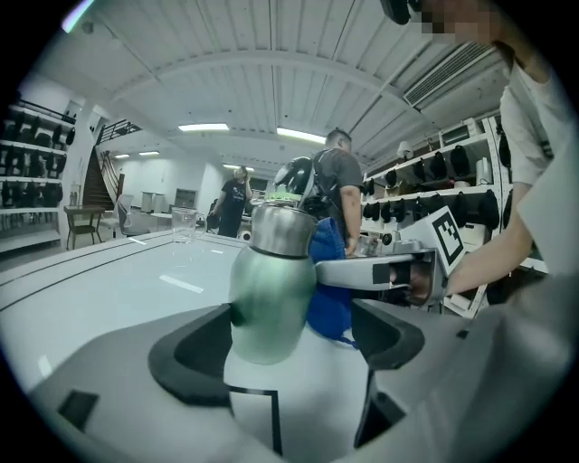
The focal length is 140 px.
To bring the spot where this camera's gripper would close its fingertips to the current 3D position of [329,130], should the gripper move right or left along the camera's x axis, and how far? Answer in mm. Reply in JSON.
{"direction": "right", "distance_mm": 755}

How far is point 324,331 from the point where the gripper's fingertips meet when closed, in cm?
6.6

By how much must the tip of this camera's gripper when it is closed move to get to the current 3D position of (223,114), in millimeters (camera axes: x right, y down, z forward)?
(-1405, -2481, 1968)

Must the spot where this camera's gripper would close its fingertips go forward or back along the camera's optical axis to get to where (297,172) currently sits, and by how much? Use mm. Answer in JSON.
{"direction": "forward", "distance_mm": 642}

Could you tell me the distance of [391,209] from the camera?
1386 mm

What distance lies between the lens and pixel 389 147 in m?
2.236

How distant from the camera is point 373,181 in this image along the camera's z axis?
182.9 centimetres

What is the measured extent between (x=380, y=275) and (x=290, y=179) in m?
0.734

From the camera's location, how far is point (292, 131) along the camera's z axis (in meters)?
2.049

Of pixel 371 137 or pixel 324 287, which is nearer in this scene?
pixel 324 287

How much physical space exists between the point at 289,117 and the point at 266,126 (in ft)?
2.069

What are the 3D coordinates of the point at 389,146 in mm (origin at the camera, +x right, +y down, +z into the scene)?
(2025, -1813, 2183)

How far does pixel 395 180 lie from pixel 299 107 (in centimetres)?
192.7

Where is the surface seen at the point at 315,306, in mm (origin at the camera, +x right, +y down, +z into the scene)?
(25, 79, 136)

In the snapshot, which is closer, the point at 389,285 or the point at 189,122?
the point at 389,285

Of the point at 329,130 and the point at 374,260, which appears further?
the point at 329,130

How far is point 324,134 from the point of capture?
2466 millimetres

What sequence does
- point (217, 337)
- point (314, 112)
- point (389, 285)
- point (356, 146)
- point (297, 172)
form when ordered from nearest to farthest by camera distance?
point (217, 337) < point (389, 285) < point (297, 172) < point (314, 112) < point (356, 146)

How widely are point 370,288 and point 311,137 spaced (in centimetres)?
269.5

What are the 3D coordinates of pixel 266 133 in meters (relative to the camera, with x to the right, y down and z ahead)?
(-0.584, -2.318, 2.718)

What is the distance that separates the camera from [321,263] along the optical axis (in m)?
0.134

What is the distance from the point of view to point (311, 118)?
205.1cm

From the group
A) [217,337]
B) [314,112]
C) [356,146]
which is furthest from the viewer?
[356,146]

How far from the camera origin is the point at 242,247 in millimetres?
453

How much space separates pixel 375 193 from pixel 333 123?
5.106ft

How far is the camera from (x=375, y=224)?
1.681 m

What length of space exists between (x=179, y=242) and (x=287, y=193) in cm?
57.6
